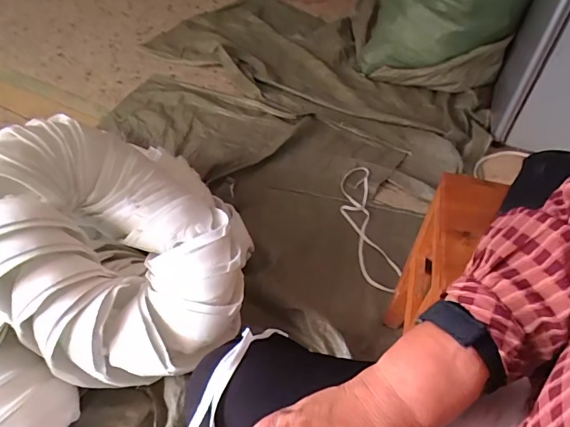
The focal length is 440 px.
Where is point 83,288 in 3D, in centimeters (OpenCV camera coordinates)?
(-34.2, 12.7, 73.7)

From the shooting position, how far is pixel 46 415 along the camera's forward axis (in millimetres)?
712

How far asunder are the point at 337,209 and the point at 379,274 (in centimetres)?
23.9

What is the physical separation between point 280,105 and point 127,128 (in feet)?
1.730

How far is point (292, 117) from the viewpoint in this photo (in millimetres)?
1523

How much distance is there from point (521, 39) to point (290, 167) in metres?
0.901

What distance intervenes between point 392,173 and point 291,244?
1.505 ft

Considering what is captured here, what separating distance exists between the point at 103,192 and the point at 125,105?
2.368 feet

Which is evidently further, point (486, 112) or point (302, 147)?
point (486, 112)

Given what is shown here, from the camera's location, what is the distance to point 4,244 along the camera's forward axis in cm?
71.9

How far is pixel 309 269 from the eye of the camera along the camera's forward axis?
3.386 feet

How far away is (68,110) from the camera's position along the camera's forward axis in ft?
4.795

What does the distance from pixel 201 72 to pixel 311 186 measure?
2.422 feet

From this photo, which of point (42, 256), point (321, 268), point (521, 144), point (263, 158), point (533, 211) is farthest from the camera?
point (521, 144)

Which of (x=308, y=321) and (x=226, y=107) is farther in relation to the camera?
(x=226, y=107)

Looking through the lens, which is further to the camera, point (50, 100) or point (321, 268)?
point (50, 100)

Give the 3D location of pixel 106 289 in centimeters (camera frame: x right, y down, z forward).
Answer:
(-31.1, 13.2, 75.8)

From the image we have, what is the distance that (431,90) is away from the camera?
1.709 metres

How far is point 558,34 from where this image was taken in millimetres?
1108

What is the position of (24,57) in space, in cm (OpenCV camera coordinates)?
(-99.0, -59.4, 165.0)

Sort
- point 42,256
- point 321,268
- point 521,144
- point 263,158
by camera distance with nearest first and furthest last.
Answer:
1. point 42,256
2. point 321,268
3. point 263,158
4. point 521,144

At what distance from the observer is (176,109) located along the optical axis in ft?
4.897

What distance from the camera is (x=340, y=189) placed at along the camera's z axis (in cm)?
126.9
